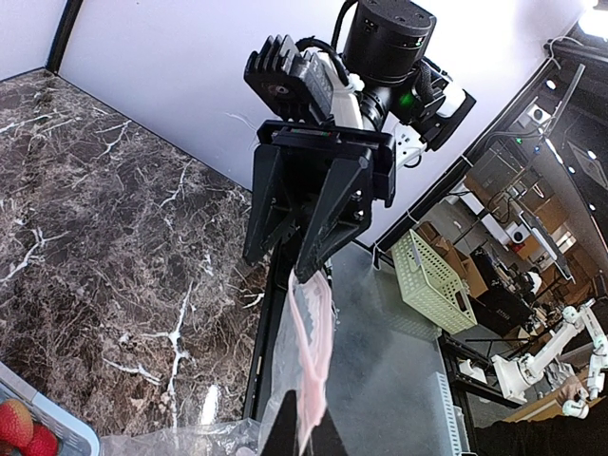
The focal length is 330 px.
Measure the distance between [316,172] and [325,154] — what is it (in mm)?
20

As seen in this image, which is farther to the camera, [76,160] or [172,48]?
[172,48]

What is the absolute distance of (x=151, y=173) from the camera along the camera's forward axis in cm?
56.7

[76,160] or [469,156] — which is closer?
[76,160]

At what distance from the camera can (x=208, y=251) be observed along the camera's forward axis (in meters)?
0.523

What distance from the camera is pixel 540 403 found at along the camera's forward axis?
1670 millimetres

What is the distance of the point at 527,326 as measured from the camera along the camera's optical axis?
3.255 meters

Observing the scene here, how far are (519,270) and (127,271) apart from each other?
4.409 meters

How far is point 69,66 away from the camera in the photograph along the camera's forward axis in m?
0.634

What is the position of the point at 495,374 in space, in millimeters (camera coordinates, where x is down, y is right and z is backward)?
(436, 597, -782)

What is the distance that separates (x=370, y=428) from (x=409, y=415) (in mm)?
122

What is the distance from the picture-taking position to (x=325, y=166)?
217mm

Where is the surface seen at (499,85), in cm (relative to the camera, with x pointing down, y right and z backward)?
(-33.2, 46.9, -60.0)

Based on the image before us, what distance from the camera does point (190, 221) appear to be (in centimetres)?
54.5

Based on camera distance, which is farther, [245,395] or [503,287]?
[503,287]

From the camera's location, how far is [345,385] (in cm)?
48.7

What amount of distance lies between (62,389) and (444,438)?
656 millimetres
